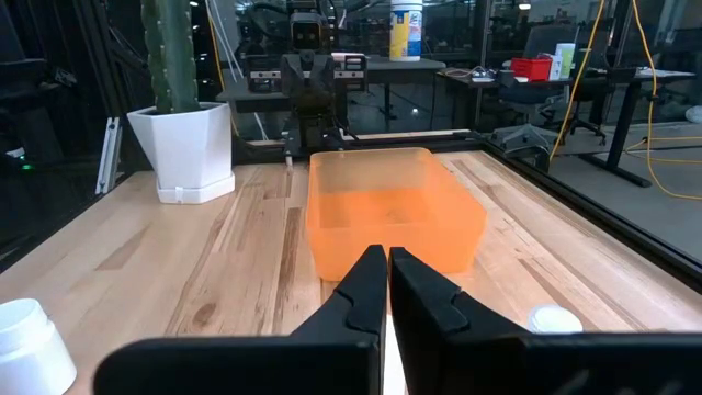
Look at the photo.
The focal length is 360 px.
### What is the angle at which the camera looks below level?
25°.

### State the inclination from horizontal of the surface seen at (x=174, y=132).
86°.

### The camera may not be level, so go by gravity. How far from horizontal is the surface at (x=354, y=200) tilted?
0°.

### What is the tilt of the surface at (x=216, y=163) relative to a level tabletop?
83°.

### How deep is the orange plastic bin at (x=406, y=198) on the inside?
6.6 cm.

